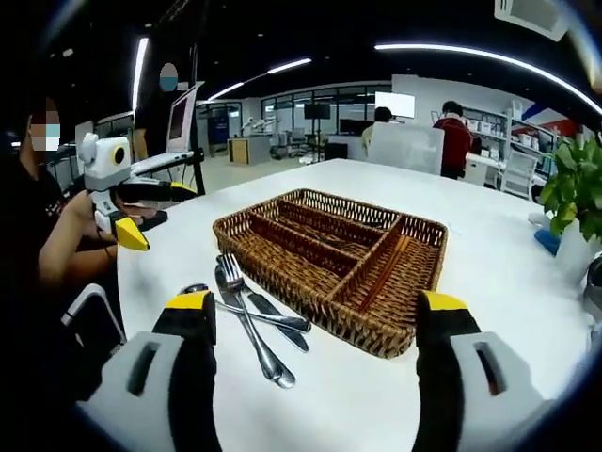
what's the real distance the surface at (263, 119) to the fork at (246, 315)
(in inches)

around 251.6 inches

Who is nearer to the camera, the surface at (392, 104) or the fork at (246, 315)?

the fork at (246, 315)

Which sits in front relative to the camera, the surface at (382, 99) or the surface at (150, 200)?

the surface at (150, 200)

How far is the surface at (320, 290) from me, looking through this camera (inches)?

around 9.9 inches

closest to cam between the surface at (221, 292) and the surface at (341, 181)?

the surface at (221, 292)

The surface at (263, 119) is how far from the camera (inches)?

around 223.0 inches

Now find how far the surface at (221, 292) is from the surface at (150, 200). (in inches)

around 7.1 inches

